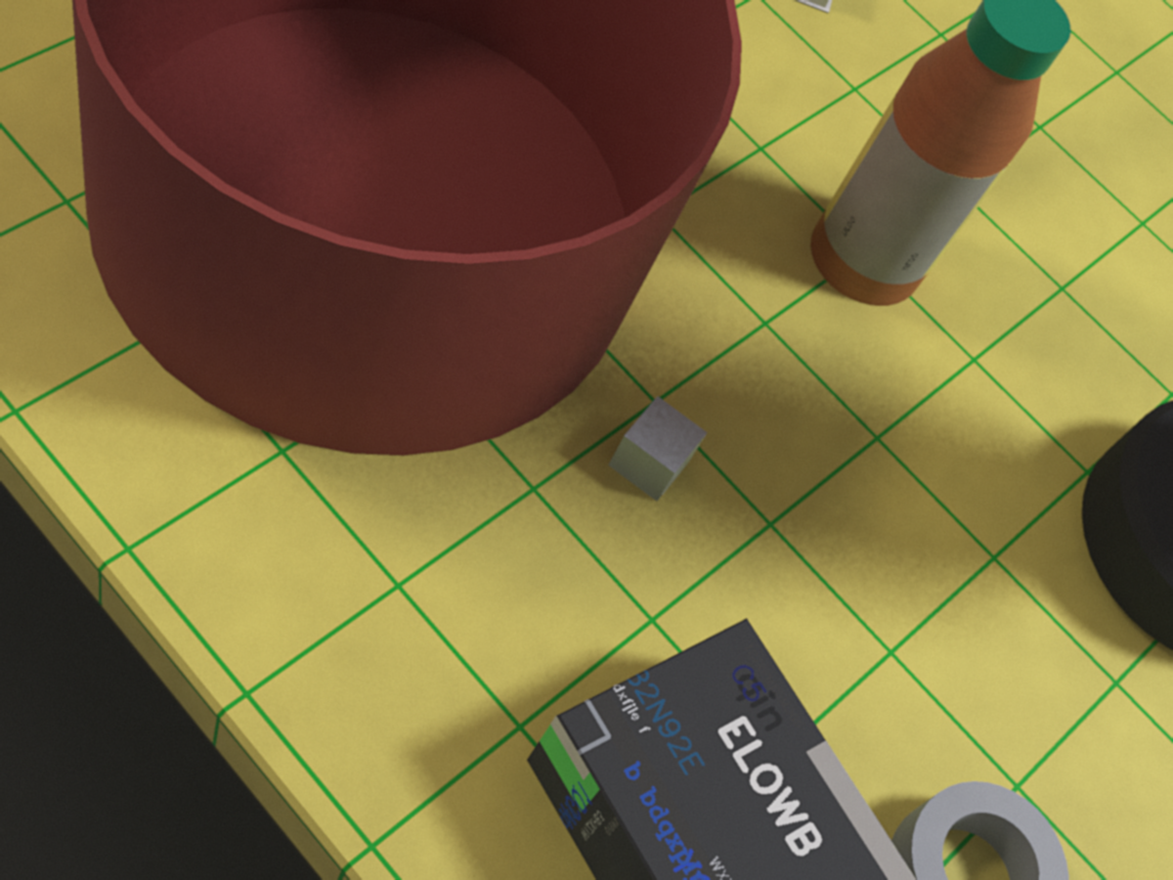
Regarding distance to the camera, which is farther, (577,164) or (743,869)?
(577,164)

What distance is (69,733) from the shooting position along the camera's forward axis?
127.7 cm

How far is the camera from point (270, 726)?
485 mm

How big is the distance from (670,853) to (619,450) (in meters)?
0.15

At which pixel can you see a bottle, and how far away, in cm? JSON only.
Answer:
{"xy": [937, 151], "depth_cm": 54.9}

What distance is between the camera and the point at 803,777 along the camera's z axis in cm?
47.5

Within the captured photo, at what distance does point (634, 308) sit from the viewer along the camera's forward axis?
0.59 meters

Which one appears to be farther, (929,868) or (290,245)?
(929,868)

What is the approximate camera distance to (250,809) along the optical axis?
1.28 m

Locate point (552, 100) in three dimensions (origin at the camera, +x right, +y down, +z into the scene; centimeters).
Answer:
(-1.3, -13.0, 62.7)

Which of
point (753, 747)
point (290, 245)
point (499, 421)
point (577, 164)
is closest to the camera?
point (290, 245)

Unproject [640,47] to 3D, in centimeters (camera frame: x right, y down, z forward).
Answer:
(1.9, -13.7, 57.5)

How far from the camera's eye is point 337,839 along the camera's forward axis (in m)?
0.47

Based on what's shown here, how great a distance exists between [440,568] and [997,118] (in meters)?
0.23

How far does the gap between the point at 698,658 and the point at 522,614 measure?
0.218 feet

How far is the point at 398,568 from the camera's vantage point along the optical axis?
1.708 ft

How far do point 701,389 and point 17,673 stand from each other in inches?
34.74

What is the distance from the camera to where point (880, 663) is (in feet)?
1.79
